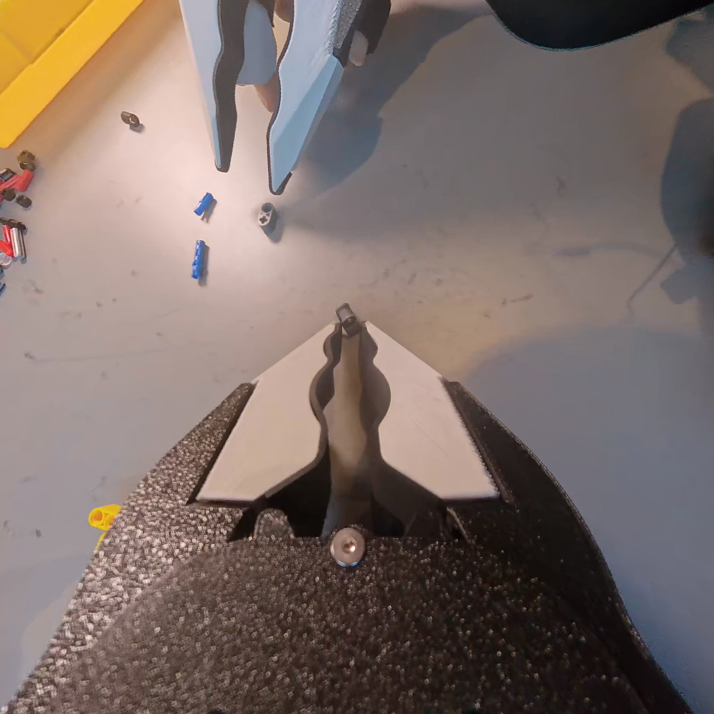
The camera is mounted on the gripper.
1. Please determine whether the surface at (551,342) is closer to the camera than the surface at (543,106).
yes
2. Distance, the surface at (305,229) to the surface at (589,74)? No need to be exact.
about 0.19m
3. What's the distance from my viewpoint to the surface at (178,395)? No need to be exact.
about 0.16m
